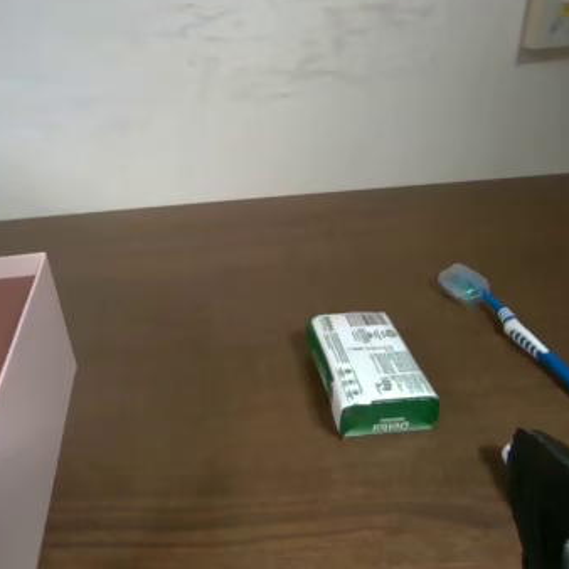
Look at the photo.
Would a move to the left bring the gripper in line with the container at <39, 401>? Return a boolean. True
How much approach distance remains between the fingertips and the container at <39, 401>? Approximately 16.3 cm.
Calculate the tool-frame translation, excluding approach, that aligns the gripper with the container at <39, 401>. 9.8 cm left, then 11.8 cm down.
